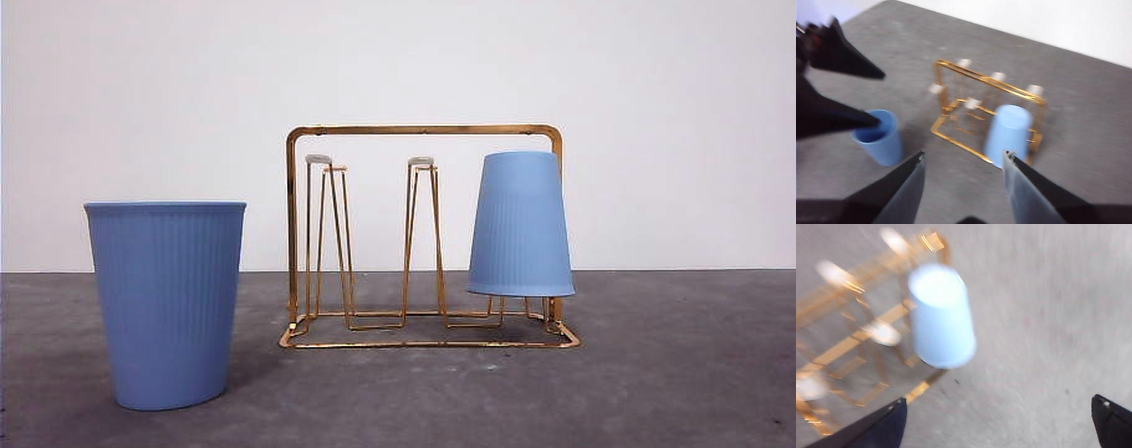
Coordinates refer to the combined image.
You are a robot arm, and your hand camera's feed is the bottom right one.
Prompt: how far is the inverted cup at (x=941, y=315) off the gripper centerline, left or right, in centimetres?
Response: left by 6.4

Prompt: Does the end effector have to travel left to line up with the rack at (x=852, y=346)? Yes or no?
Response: Yes.

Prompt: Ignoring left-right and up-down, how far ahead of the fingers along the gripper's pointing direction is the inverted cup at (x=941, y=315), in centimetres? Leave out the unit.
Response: 19.9

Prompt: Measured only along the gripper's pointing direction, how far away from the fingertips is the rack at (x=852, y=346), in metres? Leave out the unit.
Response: 0.294

